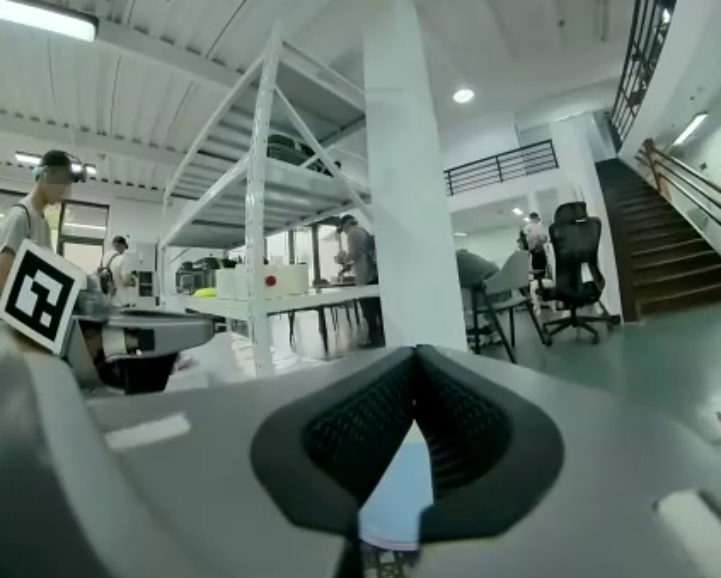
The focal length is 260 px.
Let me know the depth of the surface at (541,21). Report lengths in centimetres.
Around 241.8 centimetres.
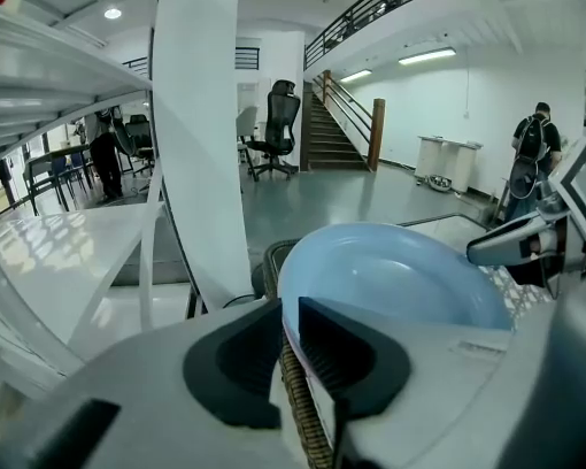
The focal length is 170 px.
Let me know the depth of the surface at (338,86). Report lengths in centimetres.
Around 308.0 centimetres.
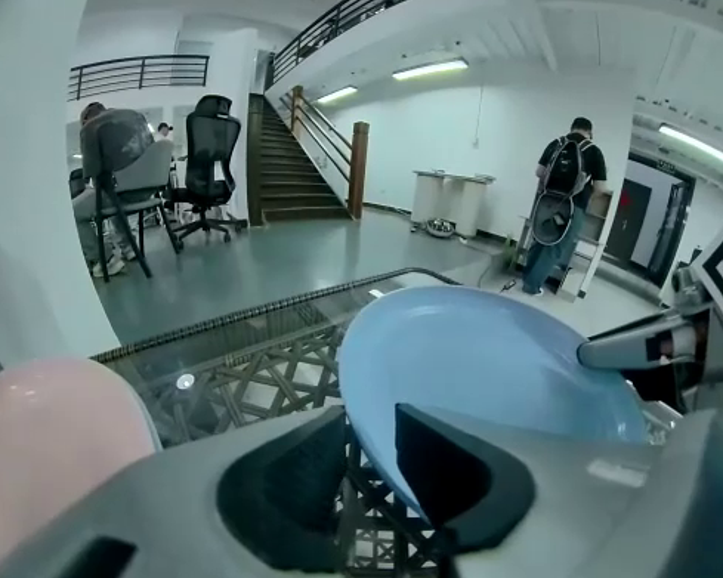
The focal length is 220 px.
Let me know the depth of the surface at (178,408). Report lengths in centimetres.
Around 12.6 centimetres.
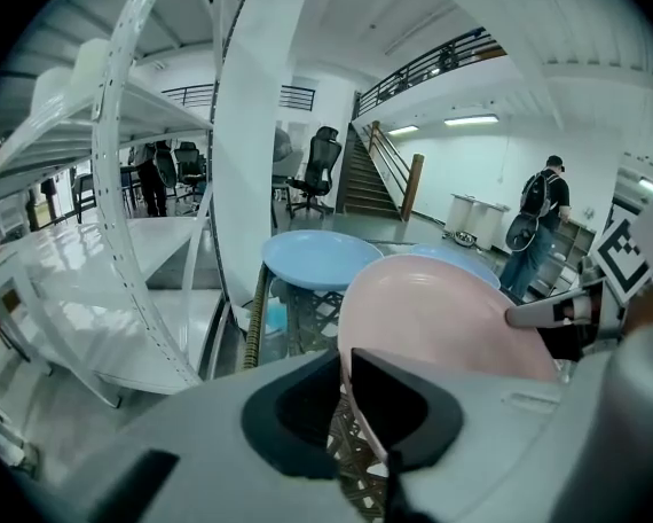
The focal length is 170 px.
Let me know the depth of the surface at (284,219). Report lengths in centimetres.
Around 204.4 centimetres.
